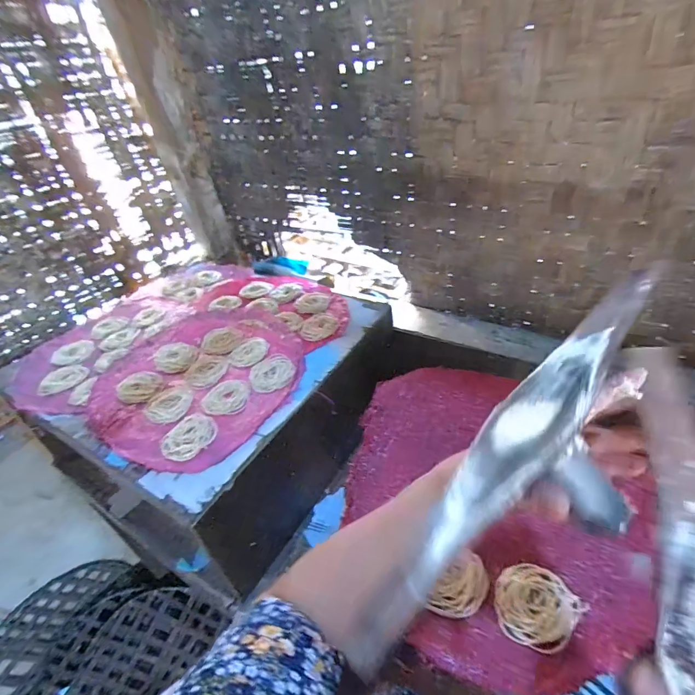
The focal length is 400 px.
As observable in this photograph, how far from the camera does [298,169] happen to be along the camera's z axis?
101.6 centimetres

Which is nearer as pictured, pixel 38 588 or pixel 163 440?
pixel 163 440

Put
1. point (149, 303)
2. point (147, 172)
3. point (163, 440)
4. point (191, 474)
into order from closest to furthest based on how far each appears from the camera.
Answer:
point (191, 474)
point (163, 440)
point (149, 303)
point (147, 172)

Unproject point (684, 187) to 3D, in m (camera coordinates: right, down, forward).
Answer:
(0.512, -0.242, 0.605)

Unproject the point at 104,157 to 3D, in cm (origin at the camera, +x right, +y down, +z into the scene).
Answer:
(-62.3, -48.8, 102.3)

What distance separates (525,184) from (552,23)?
0.229 meters

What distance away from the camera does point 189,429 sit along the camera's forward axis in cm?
58.1

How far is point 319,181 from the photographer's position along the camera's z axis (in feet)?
3.324

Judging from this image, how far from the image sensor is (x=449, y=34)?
0.655 metres

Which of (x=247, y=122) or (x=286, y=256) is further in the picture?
(x=286, y=256)

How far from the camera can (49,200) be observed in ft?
3.112

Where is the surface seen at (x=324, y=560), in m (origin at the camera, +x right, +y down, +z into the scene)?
(-0.019, 0.175, 0.328)

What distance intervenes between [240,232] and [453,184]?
721mm

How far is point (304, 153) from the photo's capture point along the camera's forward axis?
973 millimetres

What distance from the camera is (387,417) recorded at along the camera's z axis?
1.988 ft

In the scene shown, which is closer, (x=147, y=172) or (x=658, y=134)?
(x=658, y=134)

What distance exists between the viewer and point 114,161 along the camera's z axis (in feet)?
3.436

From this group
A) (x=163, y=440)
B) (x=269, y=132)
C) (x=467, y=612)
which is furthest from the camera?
(x=269, y=132)

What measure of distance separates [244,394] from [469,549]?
38.5 cm

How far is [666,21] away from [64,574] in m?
1.652

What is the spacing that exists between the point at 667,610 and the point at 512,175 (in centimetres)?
70.2

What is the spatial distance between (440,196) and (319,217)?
67.2cm

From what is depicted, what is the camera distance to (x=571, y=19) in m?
0.562
